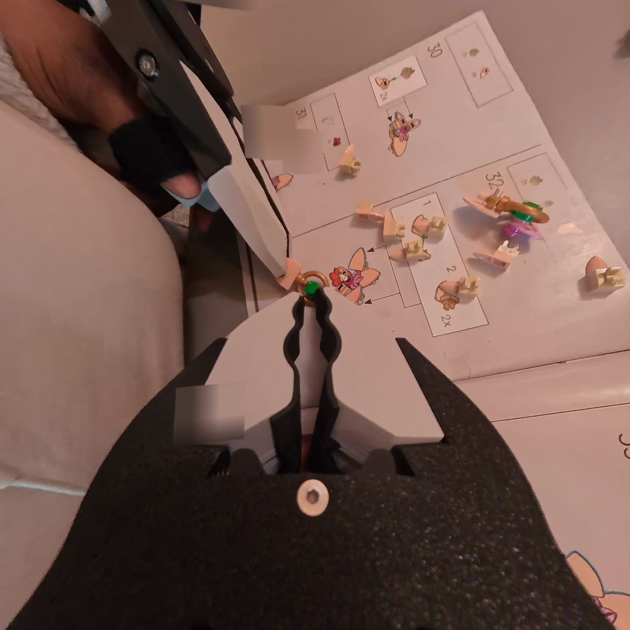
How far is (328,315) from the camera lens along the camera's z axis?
0.11 m

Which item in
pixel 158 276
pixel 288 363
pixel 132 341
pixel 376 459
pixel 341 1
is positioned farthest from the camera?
pixel 341 1

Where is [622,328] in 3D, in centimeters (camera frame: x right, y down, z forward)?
(12.4, 0.5, 10.7)

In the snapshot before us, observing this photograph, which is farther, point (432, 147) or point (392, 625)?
point (432, 147)

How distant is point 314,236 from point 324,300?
0.189ft

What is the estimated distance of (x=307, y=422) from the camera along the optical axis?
13.9cm

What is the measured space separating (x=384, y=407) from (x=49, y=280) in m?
0.12

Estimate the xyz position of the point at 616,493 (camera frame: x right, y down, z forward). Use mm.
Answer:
(111, 66, 97)

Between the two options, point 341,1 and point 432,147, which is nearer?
point 432,147

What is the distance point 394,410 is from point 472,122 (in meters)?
0.16

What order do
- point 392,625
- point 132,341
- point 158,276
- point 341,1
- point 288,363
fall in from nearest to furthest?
point 392,625
point 288,363
point 132,341
point 158,276
point 341,1

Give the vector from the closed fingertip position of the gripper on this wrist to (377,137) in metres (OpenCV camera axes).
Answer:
(0.039, -0.096, 0.016)

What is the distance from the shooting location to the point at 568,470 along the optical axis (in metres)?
0.10

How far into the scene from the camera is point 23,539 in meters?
0.09

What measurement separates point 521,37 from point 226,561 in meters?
0.25

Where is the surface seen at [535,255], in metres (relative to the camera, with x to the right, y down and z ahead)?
(0.102, -0.027, 0.122)

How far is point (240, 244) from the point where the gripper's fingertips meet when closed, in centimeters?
6.9

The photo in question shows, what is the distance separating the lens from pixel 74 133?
134mm

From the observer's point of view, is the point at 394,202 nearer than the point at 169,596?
No

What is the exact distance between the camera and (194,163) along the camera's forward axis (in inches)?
4.69

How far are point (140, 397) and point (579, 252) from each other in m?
0.21

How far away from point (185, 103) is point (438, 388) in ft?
0.43

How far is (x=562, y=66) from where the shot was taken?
0.14 m

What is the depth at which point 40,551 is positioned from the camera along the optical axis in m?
0.09

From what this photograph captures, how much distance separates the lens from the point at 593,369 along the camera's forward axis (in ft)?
0.35

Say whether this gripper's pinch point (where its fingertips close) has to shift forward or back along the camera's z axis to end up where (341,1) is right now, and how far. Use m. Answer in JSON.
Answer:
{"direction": "forward", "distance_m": 0.047}

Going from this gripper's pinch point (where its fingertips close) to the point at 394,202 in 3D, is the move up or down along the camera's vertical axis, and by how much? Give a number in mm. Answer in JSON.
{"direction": "up", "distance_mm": 52}
